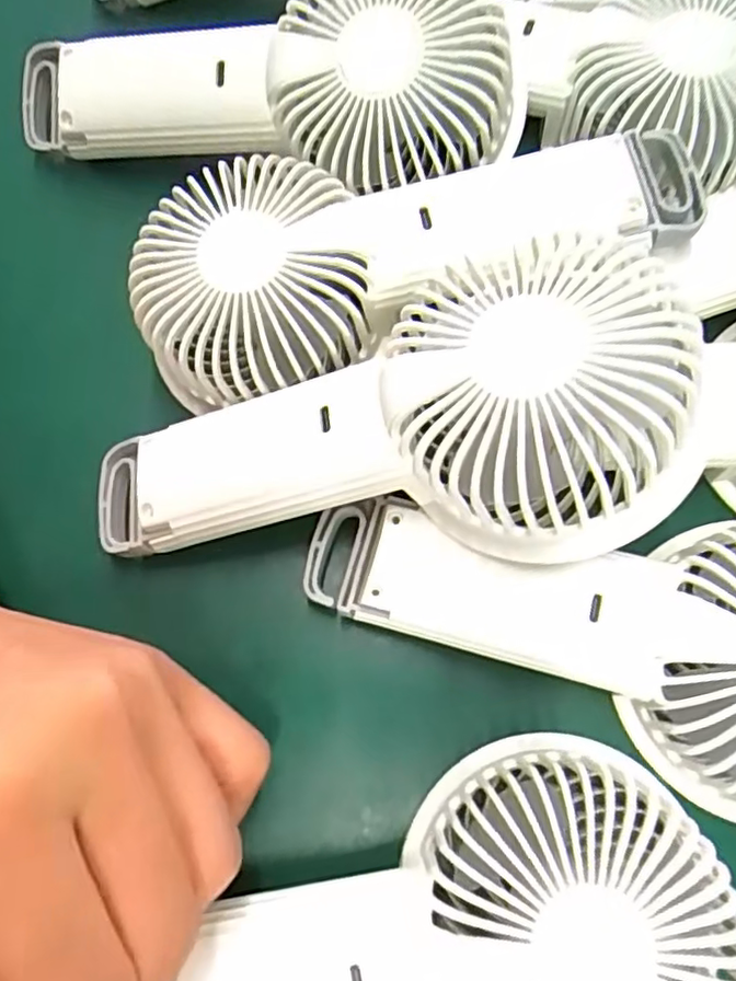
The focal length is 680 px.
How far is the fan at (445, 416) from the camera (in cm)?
19.4
